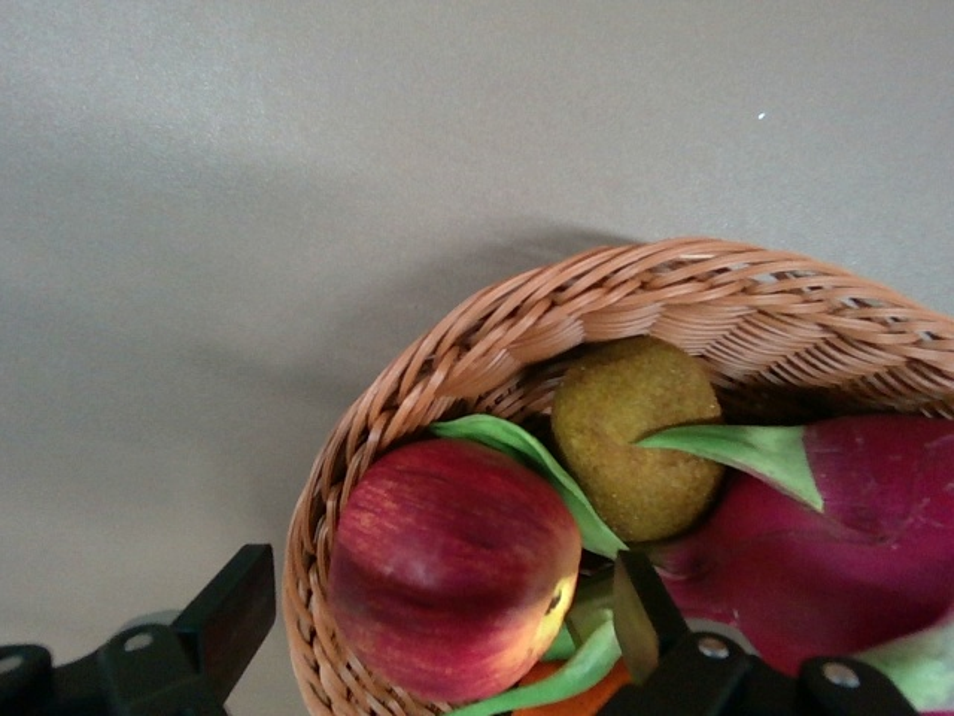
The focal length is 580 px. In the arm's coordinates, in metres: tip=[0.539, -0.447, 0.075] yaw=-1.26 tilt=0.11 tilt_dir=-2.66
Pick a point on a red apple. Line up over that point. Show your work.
Red apple: pixel (446, 567)
Where the gripper would land: (445, 582)
Offset right in the picture ≈ 0.001 m
Offset up in the picture ≈ 0.016 m
Picture right, in the arm's axes = (cos(yaw), sin(yaw)) = (cos(-1.26), sin(-1.26)) = (0.306, -0.952)
Picture up, in the arm's axes = (-sin(yaw), cos(yaw)) = (0.952, 0.306)
Move = offset right × picture right + offset up × picture up = 0.001 × (0.306, -0.952) + 0.016 × (0.952, 0.306) = (0.016, 0.004) m
New position = tip + move = (0.539, -0.447) + (0.016, 0.004) = (0.555, -0.443) m
Distance to move = √(0.016² + 0.004²) = 0.016 m
Already lined up (within 0.02 m)? 0.016 < 0.02, so yes
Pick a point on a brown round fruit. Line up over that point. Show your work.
Brown round fruit: pixel (637, 434)
Where the gripper would land: (445, 582)
Offset right in the picture ≈ 0.058 m
Offset up in the picture ≈ 0.037 m
Picture right, in the arm's axes = (cos(yaw), sin(yaw)) = (cos(-1.26), sin(-1.26)) = (0.306, -0.952)
Picture up, in the arm's axes = (-sin(yaw), cos(yaw)) = (0.952, 0.306)
Move = offset right × picture right + offset up × picture up = 0.058 × (0.306, -0.952) + 0.037 × (0.952, 0.306) = (0.053, -0.044) m
New position = tip + move = (0.539, -0.447) + (0.053, -0.044) = (0.592, -0.491) m
Distance to move = √(0.053² + (-0.044)²) = 0.069 m
Already lined up (within 0.02 m)? 0.069 ≥ 0.02, so no
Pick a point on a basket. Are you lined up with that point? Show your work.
Basket: pixel (491, 322)
Where the gripper would land: (445, 582)
Offset right in the picture ≈ 0.014 m
Offset up in the picture ≈ 0.072 m
Picture right, in the arm's axes = (cos(yaw), sin(yaw)) = (cos(-1.26), sin(-1.26)) = (0.306, -0.952)
Picture up, in the arm's axes = (-sin(yaw), cos(yaw)) = (0.952, 0.306)
Move = offset right × picture right + offset up × picture up = 0.014 × (0.306, -0.952) + 0.072 × (0.952, 0.306) = (0.073, 0.009) m
New position = tip + move = (0.539, -0.447) + (0.073, 0.009) = (0.612, -0.438) m
Distance to move = √(0.073² + 0.009²) = 0.074 m
Lined up (within 0.02 m)? 0.074 ≥ 0.02, so no
